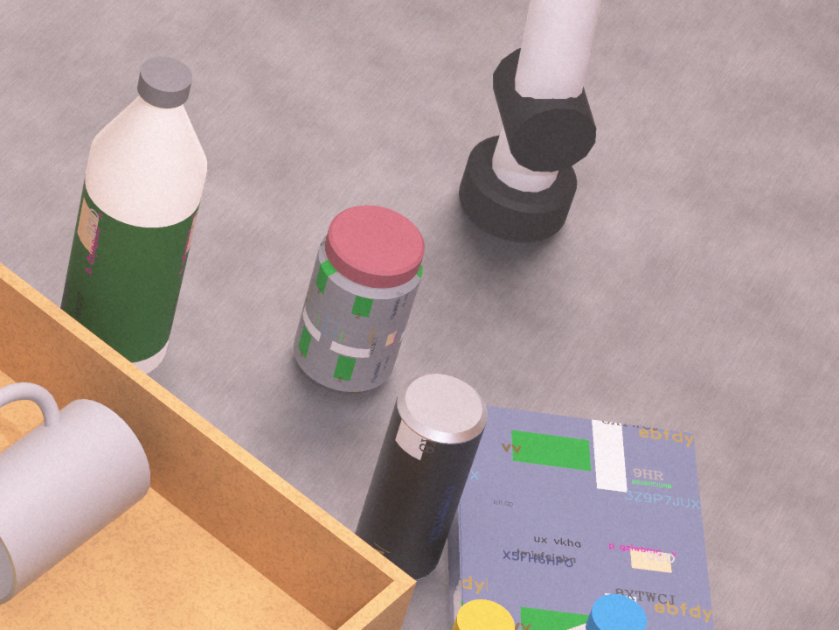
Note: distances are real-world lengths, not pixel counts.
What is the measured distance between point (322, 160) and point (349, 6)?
16.6 cm

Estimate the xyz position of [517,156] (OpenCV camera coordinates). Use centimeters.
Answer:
(6.4, -10.3, 197.8)

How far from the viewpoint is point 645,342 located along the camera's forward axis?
6.539 ft

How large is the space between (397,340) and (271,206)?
0.569 feet

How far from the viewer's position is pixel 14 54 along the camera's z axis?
2.056 m

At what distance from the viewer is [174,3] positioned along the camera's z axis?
2.128 m

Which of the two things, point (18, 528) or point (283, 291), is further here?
point (283, 291)

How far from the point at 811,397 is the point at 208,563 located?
17.50 inches

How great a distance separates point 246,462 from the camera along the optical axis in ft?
5.726

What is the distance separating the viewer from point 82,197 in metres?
1.799

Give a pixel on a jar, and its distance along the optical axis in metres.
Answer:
(359,298), 1.838 metres

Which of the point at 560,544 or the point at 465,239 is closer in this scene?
the point at 560,544

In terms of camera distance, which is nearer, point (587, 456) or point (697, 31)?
point (587, 456)

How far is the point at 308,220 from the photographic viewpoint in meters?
2.005

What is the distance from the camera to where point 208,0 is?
213.8cm

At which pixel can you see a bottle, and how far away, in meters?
[138,218], 1.771 meters

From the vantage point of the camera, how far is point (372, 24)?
2158 millimetres

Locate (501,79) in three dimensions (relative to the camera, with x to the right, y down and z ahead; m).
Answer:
(0.054, -0.155, 1.994)

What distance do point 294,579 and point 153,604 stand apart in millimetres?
84
